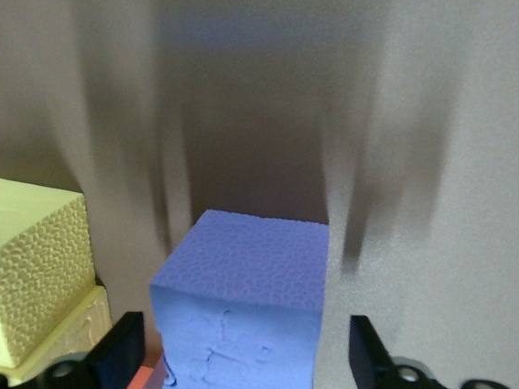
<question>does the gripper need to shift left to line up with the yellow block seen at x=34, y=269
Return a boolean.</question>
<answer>true</answer>
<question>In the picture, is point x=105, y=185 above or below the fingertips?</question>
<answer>above</answer>
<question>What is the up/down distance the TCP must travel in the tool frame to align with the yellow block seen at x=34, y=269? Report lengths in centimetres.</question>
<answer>3.2 cm up</answer>
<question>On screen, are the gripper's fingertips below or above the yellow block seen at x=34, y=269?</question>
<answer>below</answer>
